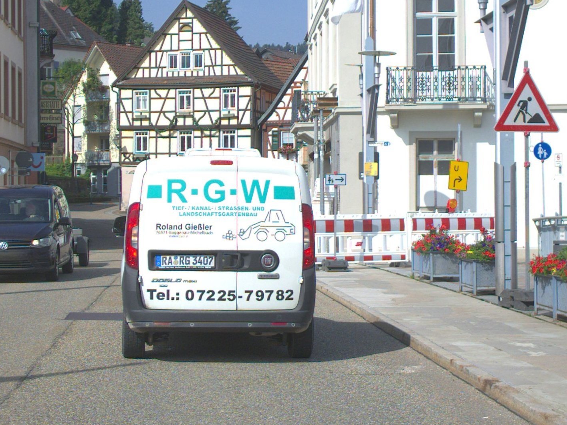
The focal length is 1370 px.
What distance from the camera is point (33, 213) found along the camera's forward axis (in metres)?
27.9

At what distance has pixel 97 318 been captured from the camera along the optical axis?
16575 millimetres

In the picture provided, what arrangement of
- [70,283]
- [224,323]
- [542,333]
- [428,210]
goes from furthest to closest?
[428,210] > [70,283] > [542,333] > [224,323]

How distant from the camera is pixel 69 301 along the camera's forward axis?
19.4 m

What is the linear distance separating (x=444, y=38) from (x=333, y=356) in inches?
1096

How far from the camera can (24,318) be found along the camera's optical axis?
652 inches

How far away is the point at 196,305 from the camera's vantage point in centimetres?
1199

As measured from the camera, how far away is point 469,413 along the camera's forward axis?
9.54 metres

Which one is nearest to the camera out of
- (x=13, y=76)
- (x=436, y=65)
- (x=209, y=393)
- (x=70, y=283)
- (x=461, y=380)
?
(x=209, y=393)

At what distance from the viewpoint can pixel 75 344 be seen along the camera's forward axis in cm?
1359

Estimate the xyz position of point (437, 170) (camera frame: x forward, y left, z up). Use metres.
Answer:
(33.89, -3.80, 1.03)

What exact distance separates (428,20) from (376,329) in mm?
19527

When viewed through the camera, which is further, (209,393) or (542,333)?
(542,333)

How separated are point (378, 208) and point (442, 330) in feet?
50.1

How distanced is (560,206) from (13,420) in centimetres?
2582

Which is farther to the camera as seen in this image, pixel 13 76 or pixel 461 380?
pixel 13 76

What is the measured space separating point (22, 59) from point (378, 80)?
2112 centimetres

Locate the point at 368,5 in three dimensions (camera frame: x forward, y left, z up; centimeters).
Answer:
(2949, -181, 441)

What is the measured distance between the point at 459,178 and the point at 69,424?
2567 cm

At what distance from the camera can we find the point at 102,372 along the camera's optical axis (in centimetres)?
1154

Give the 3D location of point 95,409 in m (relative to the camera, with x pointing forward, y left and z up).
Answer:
(9.46, 1.29, -1.36)

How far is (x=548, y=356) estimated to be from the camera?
11.9 m

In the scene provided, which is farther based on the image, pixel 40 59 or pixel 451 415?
pixel 40 59
